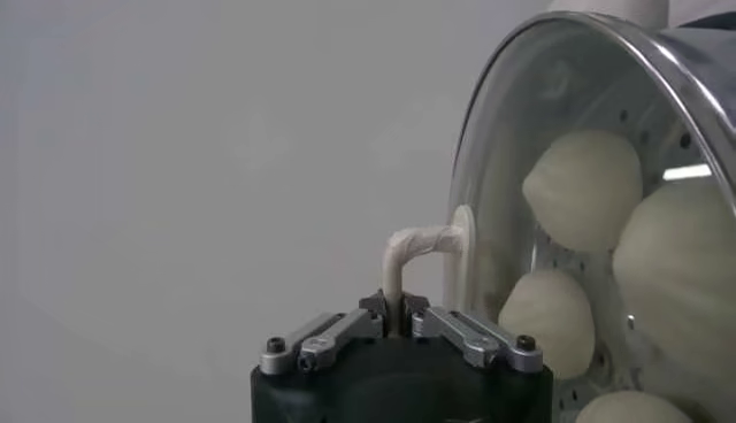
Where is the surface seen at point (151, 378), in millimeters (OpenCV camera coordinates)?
(-302, 228, 517)

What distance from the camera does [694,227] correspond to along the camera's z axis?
12.9 centimetres

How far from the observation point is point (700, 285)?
0.404ft

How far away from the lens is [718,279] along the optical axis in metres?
0.119

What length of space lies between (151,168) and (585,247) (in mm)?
538

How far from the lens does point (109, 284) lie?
51.7 centimetres

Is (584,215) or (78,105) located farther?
(78,105)

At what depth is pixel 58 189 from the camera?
51.9 cm

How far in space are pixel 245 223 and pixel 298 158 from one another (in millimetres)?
120

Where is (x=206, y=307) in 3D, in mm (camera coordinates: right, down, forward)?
(-230, 132, 528)

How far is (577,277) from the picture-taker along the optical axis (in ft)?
0.862

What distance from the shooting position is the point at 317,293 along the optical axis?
1.770 feet

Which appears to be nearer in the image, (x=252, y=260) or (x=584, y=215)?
(x=584, y=215)

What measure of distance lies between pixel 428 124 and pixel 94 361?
57.0 centimetres

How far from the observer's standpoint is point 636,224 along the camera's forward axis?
15.0 cm

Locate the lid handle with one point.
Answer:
[415,246]

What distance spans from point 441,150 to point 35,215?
576 millimetres

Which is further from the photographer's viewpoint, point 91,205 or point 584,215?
point 91,205
